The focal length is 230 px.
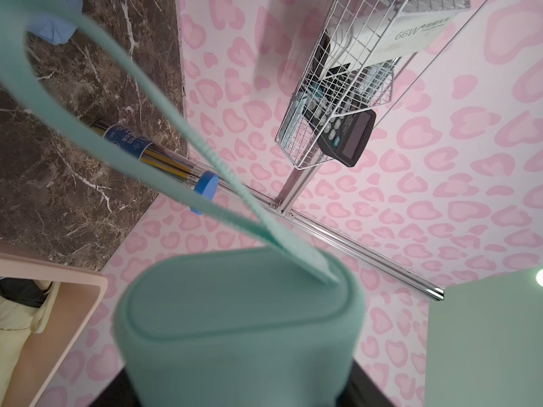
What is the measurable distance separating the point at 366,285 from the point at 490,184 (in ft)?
1.367

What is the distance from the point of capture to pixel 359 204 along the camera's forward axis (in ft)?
2.254

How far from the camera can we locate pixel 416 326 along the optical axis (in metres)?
0.786

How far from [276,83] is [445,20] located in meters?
0.282

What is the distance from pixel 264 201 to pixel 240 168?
0.139 metres

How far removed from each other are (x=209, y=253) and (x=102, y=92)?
38.5 centimetres

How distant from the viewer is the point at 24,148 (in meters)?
0.240

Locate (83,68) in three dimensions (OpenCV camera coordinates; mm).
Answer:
(-249, -168, 273)

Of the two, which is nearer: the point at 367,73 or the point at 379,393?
the point at 379,393

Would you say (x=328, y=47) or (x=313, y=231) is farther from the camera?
(x=313, y=231)

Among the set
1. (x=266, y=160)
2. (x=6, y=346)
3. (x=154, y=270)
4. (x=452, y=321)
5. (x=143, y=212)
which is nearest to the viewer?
(x=154, y=270)

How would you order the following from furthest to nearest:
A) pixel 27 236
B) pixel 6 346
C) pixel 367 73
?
pixel 367 73
pixel 27 236
pixel 6 346

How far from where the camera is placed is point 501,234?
0.607m

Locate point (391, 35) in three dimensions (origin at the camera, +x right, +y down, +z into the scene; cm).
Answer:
(13.4, -17.9, 27.8)

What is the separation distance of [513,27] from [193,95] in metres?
0.574

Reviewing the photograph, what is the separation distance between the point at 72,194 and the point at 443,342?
3.285 ft

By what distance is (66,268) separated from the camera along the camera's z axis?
196 mm

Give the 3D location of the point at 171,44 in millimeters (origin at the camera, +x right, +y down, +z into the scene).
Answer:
(-196, -291, 423)

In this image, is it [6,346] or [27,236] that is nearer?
[6,346]

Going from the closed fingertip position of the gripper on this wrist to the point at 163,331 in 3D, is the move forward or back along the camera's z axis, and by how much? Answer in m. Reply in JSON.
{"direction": "back", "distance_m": 0.049}

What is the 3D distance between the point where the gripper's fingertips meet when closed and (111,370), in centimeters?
66.6

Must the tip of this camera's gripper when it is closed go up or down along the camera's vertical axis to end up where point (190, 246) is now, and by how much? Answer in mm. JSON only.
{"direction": "down", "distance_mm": 78}

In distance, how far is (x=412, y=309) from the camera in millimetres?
805

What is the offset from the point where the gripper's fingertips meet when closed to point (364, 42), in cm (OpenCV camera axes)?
(11.7, -22.3, 18.3)

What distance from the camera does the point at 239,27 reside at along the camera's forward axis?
42.8 cm

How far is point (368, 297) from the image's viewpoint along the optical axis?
78.0 centimetres

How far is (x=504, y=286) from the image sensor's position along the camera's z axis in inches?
27.22
